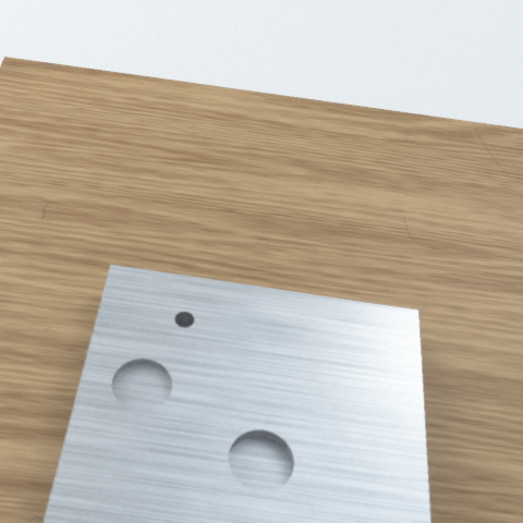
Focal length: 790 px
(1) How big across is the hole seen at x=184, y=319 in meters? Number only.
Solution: 0.007
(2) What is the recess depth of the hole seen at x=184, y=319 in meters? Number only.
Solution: 0.007
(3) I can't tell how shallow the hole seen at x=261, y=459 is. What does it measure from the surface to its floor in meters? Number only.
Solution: 0.005
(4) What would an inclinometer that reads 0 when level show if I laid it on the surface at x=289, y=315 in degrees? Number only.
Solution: 0
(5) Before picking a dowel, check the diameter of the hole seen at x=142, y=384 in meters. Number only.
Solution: 0.020
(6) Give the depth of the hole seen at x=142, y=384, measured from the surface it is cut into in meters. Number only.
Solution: 0.004
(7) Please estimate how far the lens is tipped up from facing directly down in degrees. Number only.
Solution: 40
